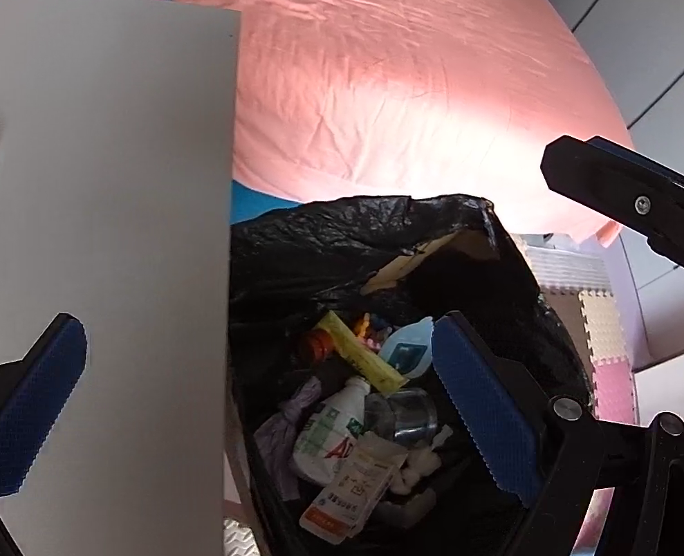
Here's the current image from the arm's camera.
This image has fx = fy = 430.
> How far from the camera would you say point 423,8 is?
0.994 metres.
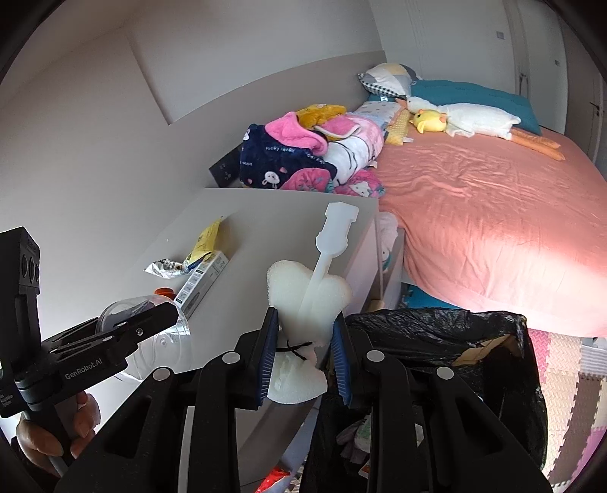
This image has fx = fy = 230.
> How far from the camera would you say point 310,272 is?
0.122 metres.
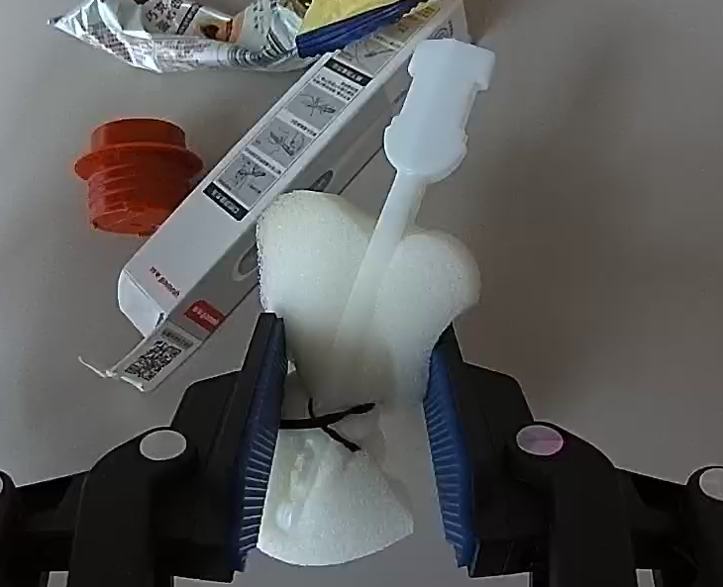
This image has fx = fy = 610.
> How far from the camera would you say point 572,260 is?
0.170 metres.
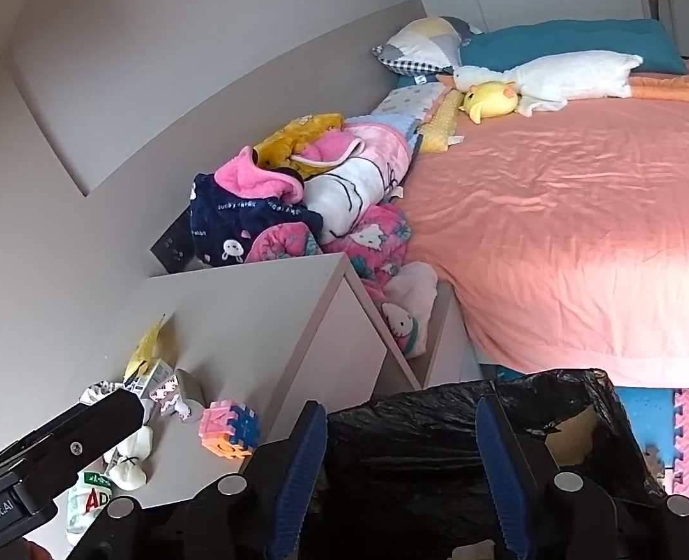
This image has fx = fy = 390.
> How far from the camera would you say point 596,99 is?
1.105 metres.
